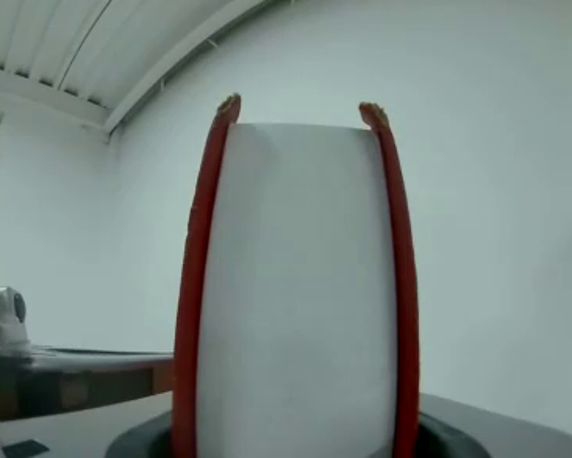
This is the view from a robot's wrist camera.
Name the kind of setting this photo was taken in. Indoors, in a room with plain pale walls
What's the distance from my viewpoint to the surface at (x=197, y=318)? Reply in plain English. I'd say 0.068 m.
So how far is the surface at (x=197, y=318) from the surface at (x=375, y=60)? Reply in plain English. I'd say 1.032 m.
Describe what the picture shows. A wide-angle view from a gripper shows a large pale panel-like object with worn red edges on its left and right sides, standing upright in front of a plain pale wall, with a ribbed ceiling at the upper left.
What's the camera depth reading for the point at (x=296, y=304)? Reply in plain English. Estimated at 0.071 m.
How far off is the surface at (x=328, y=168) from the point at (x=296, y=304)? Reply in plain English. Somewhere around 0.052 m.
